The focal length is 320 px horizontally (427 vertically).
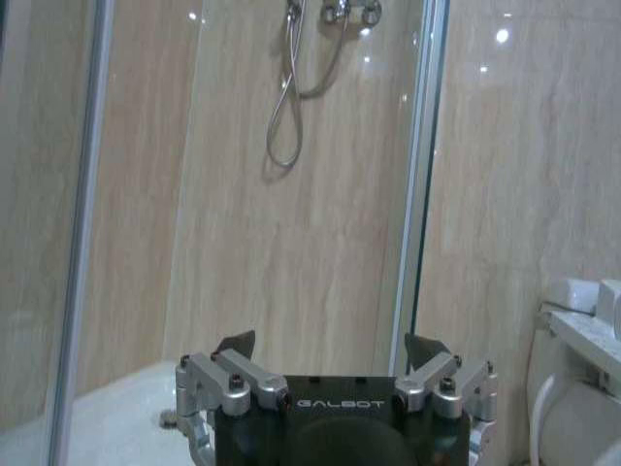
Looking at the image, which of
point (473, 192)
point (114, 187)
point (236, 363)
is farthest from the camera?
point (473, 192)

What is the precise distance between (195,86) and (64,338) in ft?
3.143

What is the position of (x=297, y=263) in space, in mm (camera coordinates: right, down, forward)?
(-58, 62, 1027)

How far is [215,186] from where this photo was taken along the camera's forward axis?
1097 millimetres

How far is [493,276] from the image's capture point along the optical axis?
3.076ft

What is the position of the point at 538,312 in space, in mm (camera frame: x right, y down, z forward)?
(648, 161, 907)

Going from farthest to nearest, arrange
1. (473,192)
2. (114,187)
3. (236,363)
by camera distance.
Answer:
(473,192) > (114,187) > (236,363)

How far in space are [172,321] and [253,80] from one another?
2.272ft

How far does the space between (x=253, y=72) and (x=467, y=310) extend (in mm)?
920

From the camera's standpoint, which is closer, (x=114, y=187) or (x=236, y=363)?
(x=236, y=363)

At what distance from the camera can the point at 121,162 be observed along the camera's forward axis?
0.885 meters

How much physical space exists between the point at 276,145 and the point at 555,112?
871 millimetres

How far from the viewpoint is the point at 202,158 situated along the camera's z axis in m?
1.114

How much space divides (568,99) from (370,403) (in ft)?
3.777

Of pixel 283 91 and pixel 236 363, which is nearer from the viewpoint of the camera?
pixel 236 363

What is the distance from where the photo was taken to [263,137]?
1085 millimetres

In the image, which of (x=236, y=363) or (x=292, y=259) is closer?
(x=236, y=363)

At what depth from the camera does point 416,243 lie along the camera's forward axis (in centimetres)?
62.2

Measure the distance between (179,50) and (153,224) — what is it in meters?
0.458

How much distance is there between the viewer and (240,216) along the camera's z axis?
1073 millimetres

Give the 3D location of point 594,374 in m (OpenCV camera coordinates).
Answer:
(0.610, 0.223, 0.683)

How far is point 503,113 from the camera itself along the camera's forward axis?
38.12 inches

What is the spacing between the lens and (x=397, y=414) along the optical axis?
130mm
